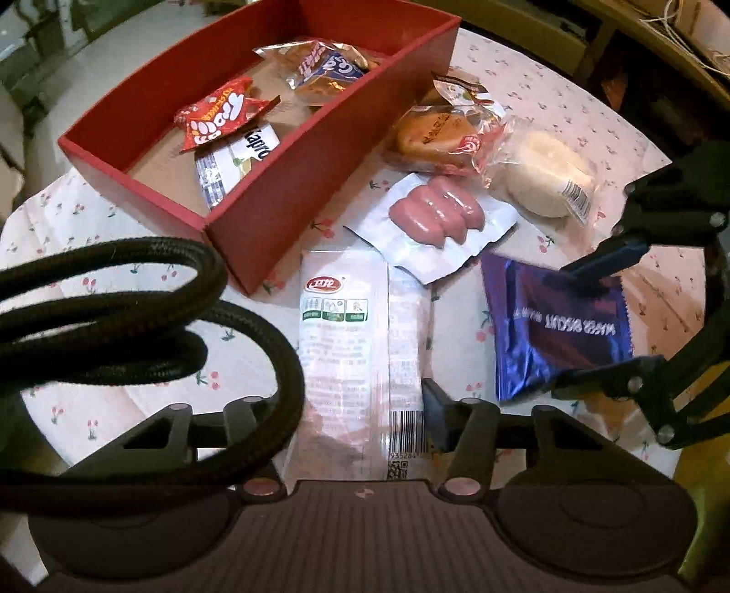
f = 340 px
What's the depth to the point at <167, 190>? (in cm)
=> Around 20.7 cm
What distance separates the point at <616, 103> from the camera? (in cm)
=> Around 34.3 cm
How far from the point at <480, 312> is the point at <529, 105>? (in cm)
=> Around 24.2 cm
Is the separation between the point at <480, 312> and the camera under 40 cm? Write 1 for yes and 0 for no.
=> 1
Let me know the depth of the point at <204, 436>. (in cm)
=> Around 8.2 cm
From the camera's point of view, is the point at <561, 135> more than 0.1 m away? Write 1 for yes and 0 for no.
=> 1
